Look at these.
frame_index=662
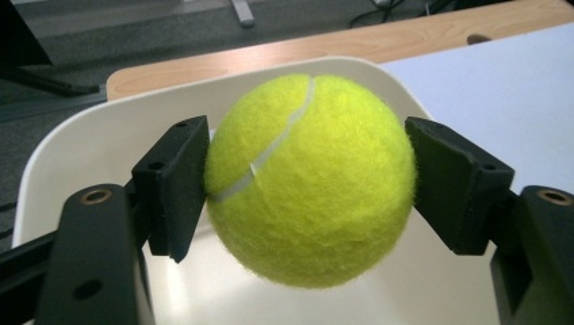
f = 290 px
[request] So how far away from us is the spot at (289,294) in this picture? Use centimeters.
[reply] 23.8
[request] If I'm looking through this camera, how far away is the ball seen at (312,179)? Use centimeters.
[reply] 7.8
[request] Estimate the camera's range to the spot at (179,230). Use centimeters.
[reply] 8.2
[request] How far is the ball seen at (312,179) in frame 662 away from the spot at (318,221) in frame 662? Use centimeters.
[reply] 1.1
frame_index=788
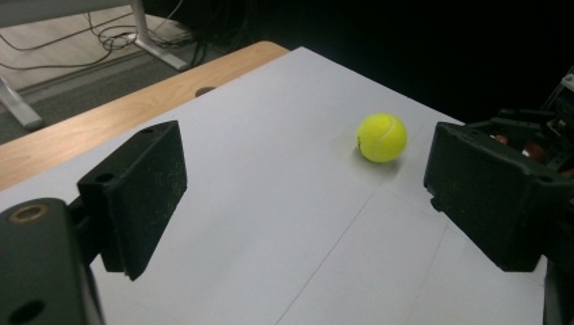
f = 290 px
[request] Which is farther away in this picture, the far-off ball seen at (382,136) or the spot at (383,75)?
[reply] spot at (383,75)
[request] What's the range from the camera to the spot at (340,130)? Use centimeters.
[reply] 45.8
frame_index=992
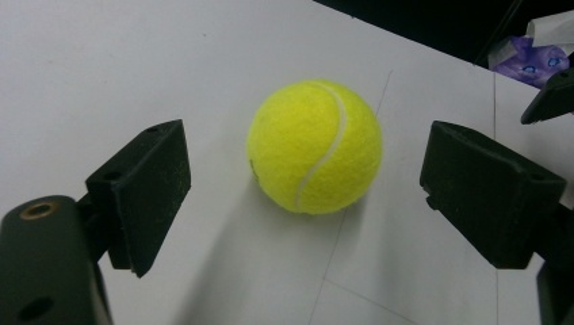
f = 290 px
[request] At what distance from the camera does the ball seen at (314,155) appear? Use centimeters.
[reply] 11.7
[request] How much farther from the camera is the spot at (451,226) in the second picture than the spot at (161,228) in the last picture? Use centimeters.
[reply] 26.8
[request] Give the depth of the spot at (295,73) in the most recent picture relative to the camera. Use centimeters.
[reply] 23.1
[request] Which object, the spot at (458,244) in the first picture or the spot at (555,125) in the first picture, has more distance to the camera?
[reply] spot at (555,125) in the first picture
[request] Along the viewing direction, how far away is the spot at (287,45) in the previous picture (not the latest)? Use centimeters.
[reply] 157.7
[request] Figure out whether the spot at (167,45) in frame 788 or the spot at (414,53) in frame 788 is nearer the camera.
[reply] spot at (414,53) in frame 788
